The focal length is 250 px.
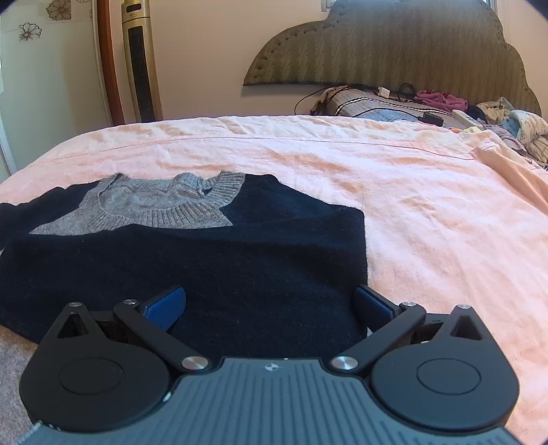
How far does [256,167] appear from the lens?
0.911ft

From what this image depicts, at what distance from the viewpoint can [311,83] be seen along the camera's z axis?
3.466ft

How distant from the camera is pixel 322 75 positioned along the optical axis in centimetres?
101.6

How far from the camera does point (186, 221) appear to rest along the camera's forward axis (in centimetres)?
20.1

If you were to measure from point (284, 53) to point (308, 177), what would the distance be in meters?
1.027

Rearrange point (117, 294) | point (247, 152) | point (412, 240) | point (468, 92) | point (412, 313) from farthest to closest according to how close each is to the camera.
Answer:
point (468, 92) → point (247, 152) → point (412, 240) → point (117, 294) → point (412, 313)

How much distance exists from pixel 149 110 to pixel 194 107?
25.5cm

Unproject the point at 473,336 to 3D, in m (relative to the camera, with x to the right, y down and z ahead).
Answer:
(0.070, 0.037, 0.061)

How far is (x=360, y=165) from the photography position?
0.910 ft

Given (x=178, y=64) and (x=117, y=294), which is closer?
(x=117, y=294)

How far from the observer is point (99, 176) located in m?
0.296

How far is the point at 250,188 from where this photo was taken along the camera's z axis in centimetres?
23.6

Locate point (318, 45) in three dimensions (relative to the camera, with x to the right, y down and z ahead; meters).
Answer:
(0.216, -0.834, 0.929)

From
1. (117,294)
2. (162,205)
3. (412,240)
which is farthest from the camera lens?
(162,205)

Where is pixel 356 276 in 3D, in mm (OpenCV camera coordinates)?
(52, 29, 147)

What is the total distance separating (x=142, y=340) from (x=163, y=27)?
4.549 feet

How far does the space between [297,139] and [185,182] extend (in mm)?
184

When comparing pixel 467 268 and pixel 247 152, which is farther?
pixel 247 152

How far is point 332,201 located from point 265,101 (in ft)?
3.527

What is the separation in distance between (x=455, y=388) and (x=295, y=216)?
0.168 metres

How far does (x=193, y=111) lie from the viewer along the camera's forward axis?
3.791 feet

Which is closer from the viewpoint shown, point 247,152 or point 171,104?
point 247,152

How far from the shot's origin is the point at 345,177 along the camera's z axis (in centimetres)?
25.7
